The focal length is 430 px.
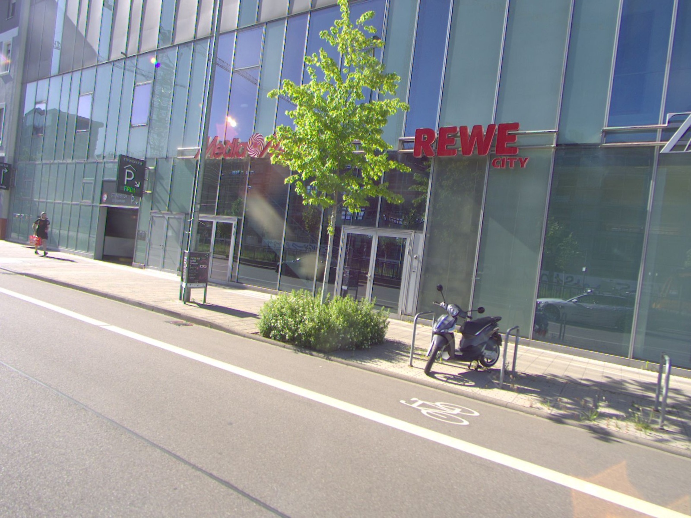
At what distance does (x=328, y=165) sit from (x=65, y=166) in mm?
20565

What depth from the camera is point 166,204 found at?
17.9 meters

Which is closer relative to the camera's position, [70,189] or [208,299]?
[208,299]

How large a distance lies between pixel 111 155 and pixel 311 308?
55.1 ft

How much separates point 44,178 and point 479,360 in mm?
26130

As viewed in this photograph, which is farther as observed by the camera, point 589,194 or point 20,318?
point 589,194

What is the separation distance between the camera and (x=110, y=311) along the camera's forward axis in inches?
368

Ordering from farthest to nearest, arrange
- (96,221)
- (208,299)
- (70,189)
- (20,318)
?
1. (70,189)
2. (96,221)
3. (208,299)
4. (20,318)

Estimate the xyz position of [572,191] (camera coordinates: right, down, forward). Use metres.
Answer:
(5.27, -1.50, 9.71)

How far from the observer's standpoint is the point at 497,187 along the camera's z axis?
10.5 metres

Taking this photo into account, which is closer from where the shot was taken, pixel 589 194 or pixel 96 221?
pixel 589 194

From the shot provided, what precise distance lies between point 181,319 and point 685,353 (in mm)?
11140

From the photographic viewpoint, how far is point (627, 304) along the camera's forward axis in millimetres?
8846

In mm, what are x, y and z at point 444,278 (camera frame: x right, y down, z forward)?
(2644, 504, 11265)

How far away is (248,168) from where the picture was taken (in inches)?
606

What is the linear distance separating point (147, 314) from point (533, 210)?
9122mm

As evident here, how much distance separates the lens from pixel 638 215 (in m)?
8.84

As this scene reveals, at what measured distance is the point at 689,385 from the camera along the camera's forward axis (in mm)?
7572

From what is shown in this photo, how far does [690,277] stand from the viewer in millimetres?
9153

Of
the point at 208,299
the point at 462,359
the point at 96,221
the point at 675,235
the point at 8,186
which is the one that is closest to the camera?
the point at 462,359

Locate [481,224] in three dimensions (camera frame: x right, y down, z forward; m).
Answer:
(3.43, -0.82, 10.62)

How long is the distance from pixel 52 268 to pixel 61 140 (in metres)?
10.6

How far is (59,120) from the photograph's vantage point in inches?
929
